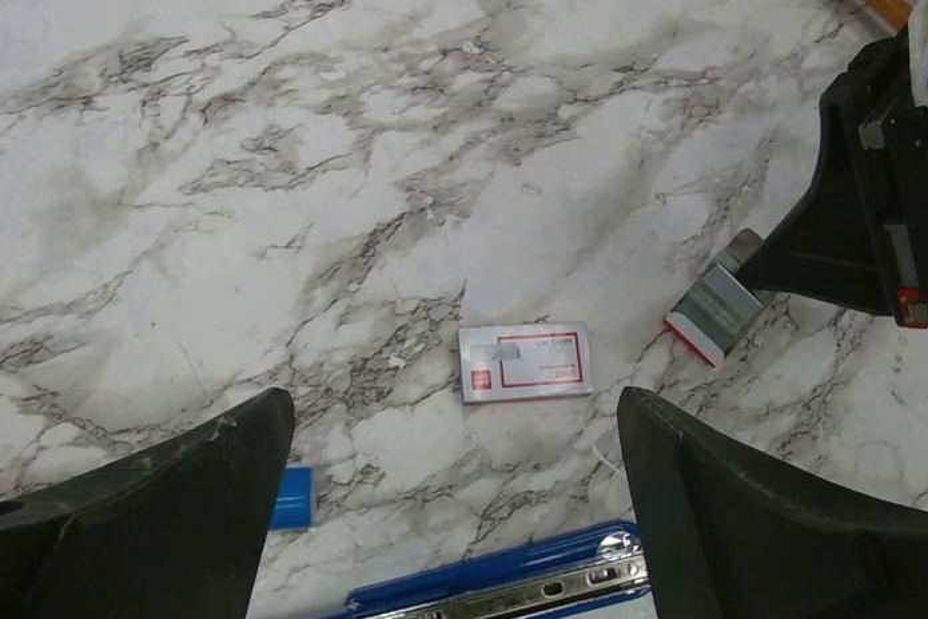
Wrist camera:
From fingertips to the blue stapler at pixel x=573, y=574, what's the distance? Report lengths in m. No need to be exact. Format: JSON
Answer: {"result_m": 0.15}
